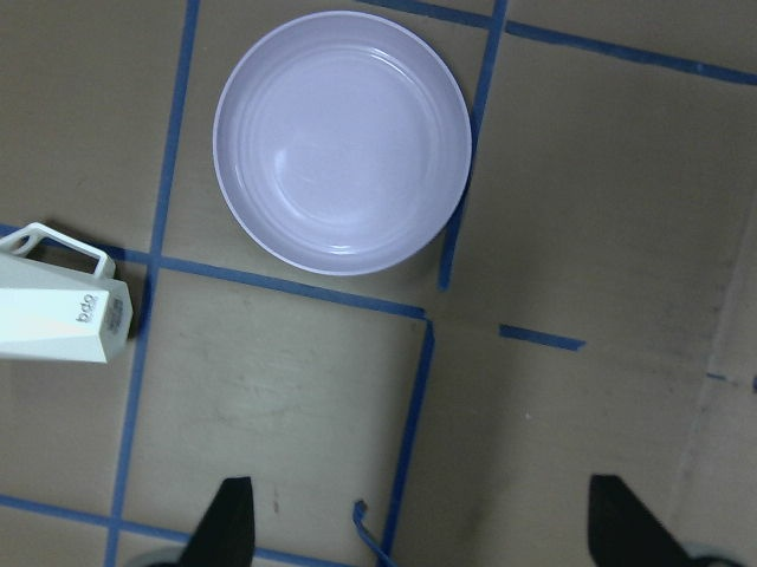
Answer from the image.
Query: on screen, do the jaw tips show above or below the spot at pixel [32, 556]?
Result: above
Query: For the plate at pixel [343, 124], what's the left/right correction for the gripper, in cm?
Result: left by 4.3 centimeters
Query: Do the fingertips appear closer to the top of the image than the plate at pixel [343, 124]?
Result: no
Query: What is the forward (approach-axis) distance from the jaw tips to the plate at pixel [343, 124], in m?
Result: 0.298 meters
